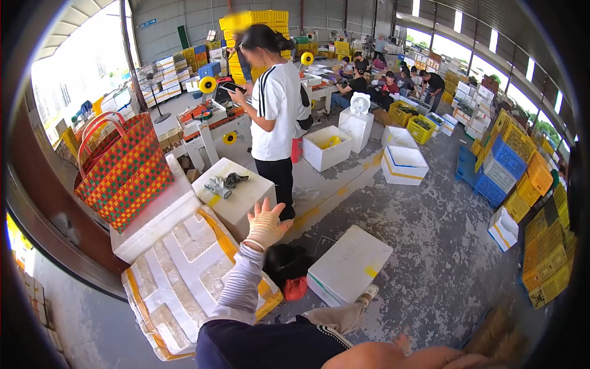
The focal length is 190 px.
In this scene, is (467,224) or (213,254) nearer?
(213,254)

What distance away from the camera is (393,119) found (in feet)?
10.290

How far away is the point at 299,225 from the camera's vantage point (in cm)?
172.9

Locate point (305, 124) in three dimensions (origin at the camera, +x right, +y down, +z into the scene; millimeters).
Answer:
(115, -709, 2025)

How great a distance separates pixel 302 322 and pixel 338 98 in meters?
3.155

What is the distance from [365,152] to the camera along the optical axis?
2.451 meters

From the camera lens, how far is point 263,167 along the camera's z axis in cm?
123.8

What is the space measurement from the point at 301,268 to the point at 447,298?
5.246 ft

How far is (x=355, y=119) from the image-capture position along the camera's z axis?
210.3cm

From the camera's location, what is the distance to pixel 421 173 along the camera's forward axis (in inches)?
74.19

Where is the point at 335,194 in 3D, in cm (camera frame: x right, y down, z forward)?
(43.3, 6.8, 199.5)

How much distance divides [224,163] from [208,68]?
14.162ft

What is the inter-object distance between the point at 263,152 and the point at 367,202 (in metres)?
1.318

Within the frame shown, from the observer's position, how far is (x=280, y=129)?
99.5cm

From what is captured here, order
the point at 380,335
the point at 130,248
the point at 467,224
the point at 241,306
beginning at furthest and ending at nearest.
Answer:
the point at 467,224 → the point at 380,335 → the point at 130,248 → the point at 241,306

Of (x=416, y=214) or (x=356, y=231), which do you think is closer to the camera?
(x=356, y=231)

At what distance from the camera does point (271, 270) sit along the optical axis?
127.2 centimetres

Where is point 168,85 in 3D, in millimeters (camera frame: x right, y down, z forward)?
(-3703, -3013, 4001)

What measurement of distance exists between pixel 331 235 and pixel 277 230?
134.3cm

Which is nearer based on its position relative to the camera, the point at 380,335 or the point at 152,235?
the point at 152,235

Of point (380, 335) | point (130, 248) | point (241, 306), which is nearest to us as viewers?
point (241, 306)

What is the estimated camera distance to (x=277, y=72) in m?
0.764

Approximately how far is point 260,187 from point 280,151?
10.03 inches
